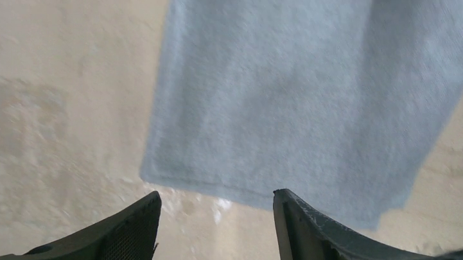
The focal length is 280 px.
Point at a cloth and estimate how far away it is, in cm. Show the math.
Pixel: (314, 81)
Opposite edges: (159, 65), (450, 114)
Apparent size = sqrt((450 - 159)^2 + (114 - 65)^2) = 295 px
True size: about 26.2 cm
Distance = focal length * true size / apparent size = 280 * 26.2 / 295 = 24.9 cm
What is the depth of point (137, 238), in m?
0.10
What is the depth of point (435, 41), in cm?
23.4
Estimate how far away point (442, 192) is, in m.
0.26
